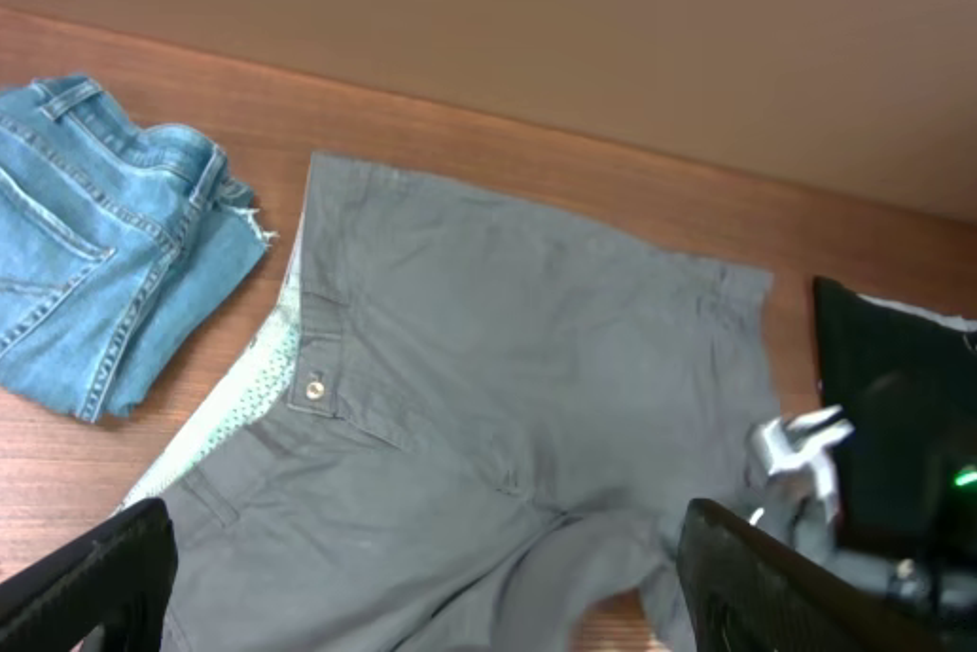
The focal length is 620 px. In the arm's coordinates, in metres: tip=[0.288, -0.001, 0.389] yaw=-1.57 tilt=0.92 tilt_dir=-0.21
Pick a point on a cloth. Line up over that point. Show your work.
Cloth: at (55, 247)
Where the gripper would land: (282, 578)
Gap right in the image ≈ -0.187 m
Gap up in the image ≈ 0.213 m
Image right, in the arm's axes = (cos(yaw), sin(yaw)) = (cos(-1.57), sin(-1.57)) = (0.001, -1.000)
Image up, in the arm's axes = (-sin(yaw), cos(yaw)) = (1.000, 0.001)
Move = gap right × image right + gap up × image up = -0.187 × (0.001, -1.000) + 0.213 × (1.000, 0.001) = (0.213, 0.187) m
New position = tip + move = (0.288, -0.001) + (0.213, 0.187) = (0.501, 0.186) m
Length of the move = √(0.213² + 0.187²) = 0.283 m
Lined up already (within 0.02 m)? 0.283 ≥ 0.02, so no
